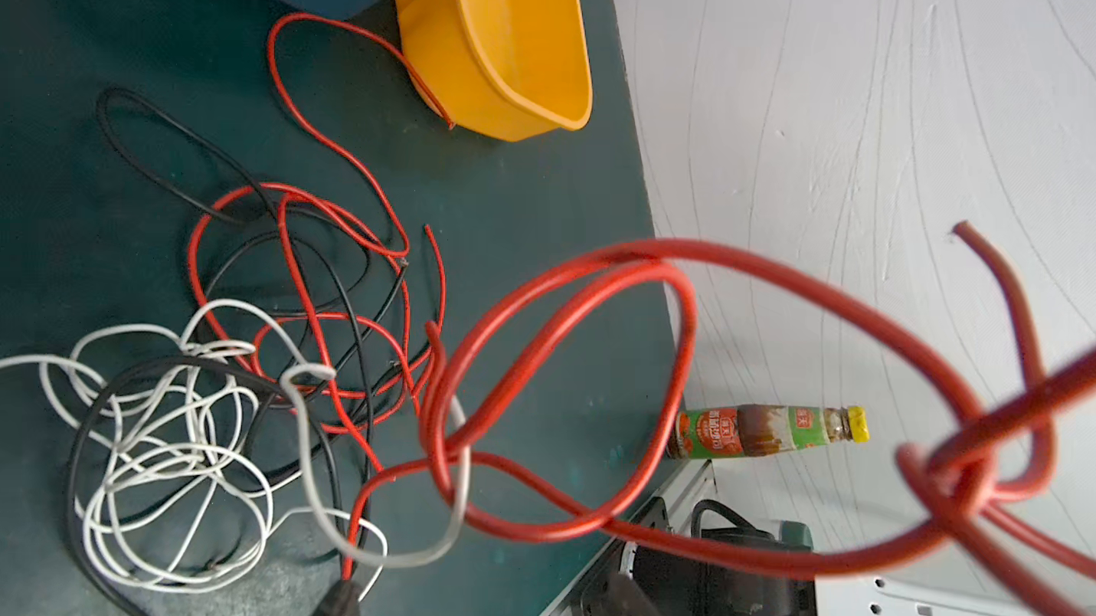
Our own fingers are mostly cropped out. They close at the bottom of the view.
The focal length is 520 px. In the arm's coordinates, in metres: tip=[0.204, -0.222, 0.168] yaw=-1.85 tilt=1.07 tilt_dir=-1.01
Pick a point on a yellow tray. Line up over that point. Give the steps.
Yellow tray: at (515, 55)
Where the gripper would land: (136, 535)
Error right in the picture ≈ 0.238 m
Error up in the picture ≈ 0.338 m
Picture right, in the arm's axes = (cos(yaw), sin(yaw)) = (cos(-1.85), sin(-1.85)) = (-0.276, -0.961)
Picture up, in the arm's axes = (-sin(yaw), cos(yaw)) = (0.961, -0.276)
Move = error right × picture right + error up × picture up = 0.238 × (-0.276, -0.961) + 0.338 × (0.961, -0.276) = (0.259, -0.322) m
Target = tip + move = (0.204, -0.222) + (0.259, -0.322) = (0.463, -0.544) m
Distance to move = √(0.259² + (-0.322)²) = 0.413 m
Lined up to begin with (within 0.02 m)? 0.413 ≥ 0.02, so no
